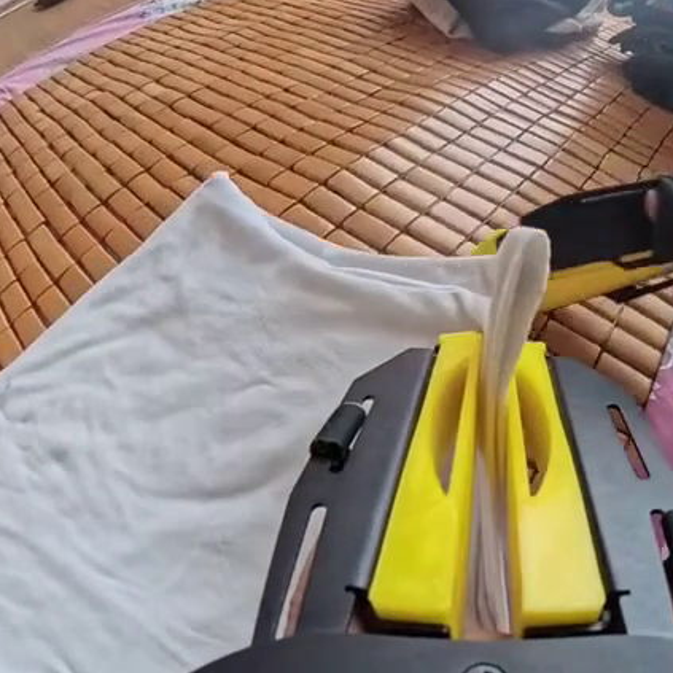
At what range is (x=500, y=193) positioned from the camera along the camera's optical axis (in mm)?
354

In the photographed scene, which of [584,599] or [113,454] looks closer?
[584,599]

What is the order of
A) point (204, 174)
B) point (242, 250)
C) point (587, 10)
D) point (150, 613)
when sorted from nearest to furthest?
point (150, 613) < point (242, 250) < point (204, 174) < point (587, 10)

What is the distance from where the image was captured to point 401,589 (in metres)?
0.063

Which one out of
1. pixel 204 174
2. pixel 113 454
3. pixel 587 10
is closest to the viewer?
pixel 113 454

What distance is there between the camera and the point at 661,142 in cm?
39.8

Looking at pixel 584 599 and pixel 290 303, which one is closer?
pixel 584 599

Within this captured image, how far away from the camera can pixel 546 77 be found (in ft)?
1.583

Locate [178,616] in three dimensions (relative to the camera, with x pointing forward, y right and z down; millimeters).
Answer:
(208, -92, 139)

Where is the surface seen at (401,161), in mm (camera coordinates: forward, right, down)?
(386, 52, -157)

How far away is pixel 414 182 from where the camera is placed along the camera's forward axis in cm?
36.9

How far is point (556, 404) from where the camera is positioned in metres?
0.087

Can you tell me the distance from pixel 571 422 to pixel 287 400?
0.200m

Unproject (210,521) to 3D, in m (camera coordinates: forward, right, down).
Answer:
(0.234, -0.073, 0.096)

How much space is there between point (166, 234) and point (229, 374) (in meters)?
0.136

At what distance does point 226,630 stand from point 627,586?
212mm

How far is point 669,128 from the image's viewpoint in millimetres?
417

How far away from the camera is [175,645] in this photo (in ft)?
0.657

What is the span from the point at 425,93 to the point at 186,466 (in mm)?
436

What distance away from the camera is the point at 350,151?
40.0cm

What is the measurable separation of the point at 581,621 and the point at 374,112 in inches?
18.78

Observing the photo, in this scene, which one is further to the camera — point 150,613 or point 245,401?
point 245,401

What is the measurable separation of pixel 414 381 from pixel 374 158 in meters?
0.336
